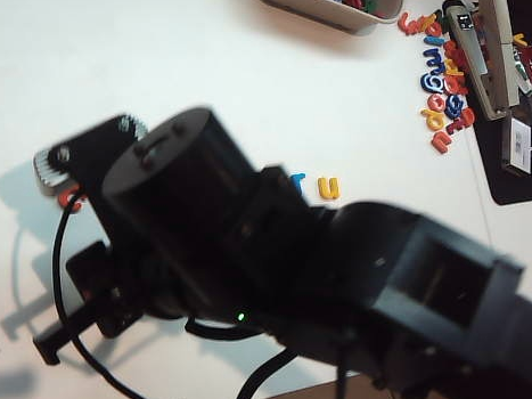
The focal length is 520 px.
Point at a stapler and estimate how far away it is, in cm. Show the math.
Pixel: (482, 31)
Edge pixels: (476, 10), (498, 119)
Apparent size = sqrt((498 - 476)^2 + (119 - 10)^2) = 111 px
True size ≈ 14.6 cm
Depth = focal length * true size / apparent size = 520 * 14.6 / 111 = 68.4 cm
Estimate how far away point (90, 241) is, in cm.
44.1
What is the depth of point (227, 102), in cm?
52.8
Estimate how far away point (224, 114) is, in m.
0.524
